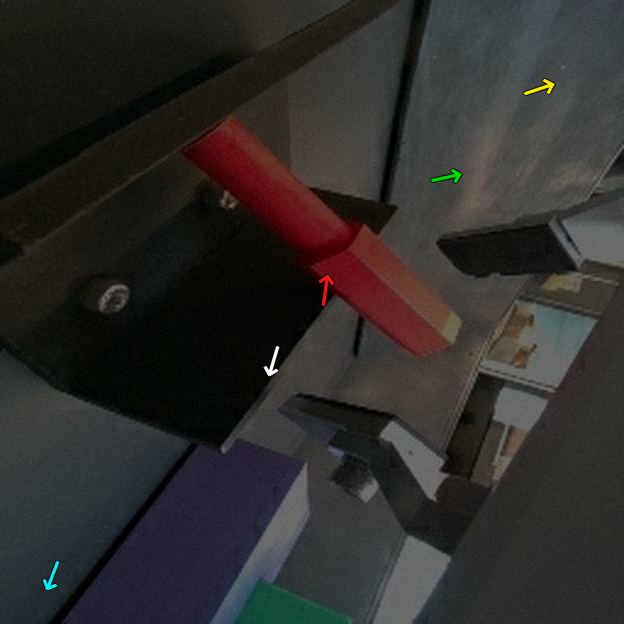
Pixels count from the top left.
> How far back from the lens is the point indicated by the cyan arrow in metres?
0.169 m
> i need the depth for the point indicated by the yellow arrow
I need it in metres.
0.305 m
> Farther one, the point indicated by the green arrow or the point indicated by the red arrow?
the point indicated by the green arrow
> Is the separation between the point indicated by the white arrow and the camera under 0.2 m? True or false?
true
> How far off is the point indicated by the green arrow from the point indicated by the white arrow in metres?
0.294 m
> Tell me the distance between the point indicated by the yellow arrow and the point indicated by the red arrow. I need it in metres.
0.284 m
